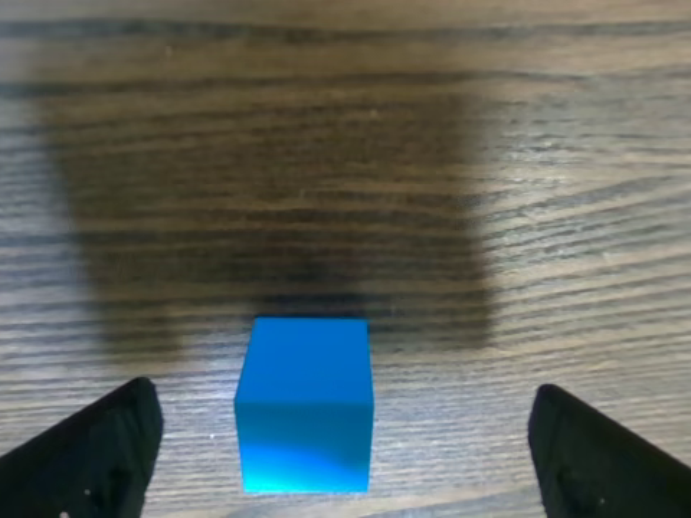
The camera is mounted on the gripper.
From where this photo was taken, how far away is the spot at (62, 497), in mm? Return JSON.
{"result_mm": 72}

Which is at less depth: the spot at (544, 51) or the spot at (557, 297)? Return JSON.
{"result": "spot at (544, 51)"}

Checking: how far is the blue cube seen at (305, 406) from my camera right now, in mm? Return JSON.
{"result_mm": 85}

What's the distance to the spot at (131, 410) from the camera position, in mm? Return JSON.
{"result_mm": 91}

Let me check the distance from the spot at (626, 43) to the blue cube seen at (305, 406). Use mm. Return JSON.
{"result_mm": 88}

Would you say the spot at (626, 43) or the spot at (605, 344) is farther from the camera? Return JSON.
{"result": "spot at (605, 344)"}

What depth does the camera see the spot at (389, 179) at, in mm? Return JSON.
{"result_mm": 94}

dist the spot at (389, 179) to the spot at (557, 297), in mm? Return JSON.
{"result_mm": 49}

